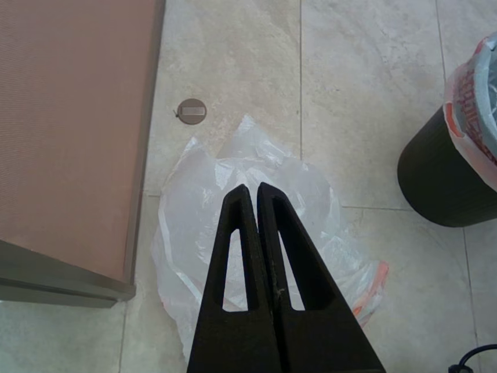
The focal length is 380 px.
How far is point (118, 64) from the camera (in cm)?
52.8
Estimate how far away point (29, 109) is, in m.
0.292
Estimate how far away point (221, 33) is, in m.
0.863
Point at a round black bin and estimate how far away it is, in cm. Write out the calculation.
Location: (445, 190)
Edges: (411, 140), (484, 220)
Size in pixels = √((484 − 411)² + (220 − 140)²) = 108 px
Physical size ≈ 18.4 cm
Distance from the camera = focal length × physical size ÷ size in pixels = 380 × 18.4 ÷ 108 = 64.7 cm
